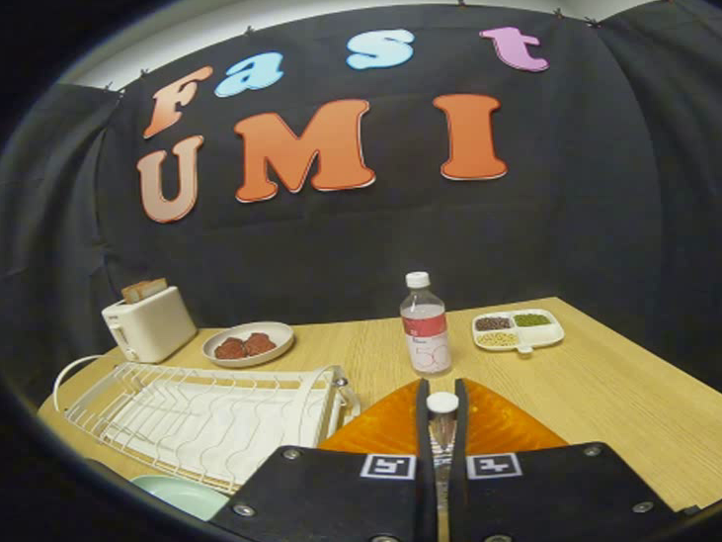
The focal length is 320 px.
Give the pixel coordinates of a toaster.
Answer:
(149, 322)

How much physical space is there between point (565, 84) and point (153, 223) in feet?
3.823

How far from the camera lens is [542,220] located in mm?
640

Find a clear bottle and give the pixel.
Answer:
(425, 322)

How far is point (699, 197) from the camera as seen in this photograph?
421 millimetres

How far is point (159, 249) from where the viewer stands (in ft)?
2.597

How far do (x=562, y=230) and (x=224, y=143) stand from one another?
2.802ft

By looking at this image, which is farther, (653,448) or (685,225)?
(685,225)

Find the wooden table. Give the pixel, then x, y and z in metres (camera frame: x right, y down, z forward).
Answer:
[632, 408], at (0.293, 0.184, 0.234)

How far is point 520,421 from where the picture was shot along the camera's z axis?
0.085 m

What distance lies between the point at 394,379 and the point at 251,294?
0.470 metres

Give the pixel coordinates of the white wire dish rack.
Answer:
(206, 418)

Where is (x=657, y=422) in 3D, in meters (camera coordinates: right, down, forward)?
(0.299, 0.191, 0.194)

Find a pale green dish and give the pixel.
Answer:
(183, 494)

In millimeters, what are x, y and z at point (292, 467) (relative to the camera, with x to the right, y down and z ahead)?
(-20, 56, 66)

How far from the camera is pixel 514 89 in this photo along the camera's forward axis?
584mm

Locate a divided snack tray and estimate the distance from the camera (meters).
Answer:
(518, 330), 0.491 meters

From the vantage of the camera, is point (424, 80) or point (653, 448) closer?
point (653, 448)

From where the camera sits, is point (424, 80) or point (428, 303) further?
point (424, 80)

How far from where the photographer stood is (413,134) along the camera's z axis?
644 millimetres

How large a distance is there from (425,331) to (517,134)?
0.558 meters

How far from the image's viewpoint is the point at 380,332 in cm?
64.8

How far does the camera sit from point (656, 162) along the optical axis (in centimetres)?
53.3
